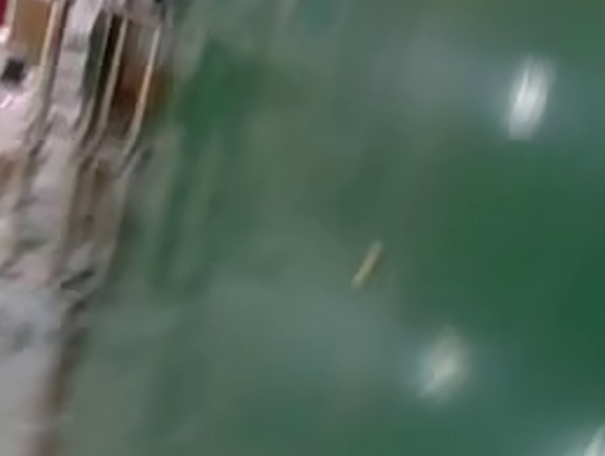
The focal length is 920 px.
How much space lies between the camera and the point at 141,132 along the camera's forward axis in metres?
6.33

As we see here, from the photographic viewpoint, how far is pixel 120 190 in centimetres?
647.3

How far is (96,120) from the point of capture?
20.938 ft

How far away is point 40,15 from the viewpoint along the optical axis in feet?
20.13

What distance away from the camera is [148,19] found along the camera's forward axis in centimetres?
622.1

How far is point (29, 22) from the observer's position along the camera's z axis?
6.14m

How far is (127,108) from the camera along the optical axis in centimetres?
635.6

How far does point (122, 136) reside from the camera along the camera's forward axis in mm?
6403
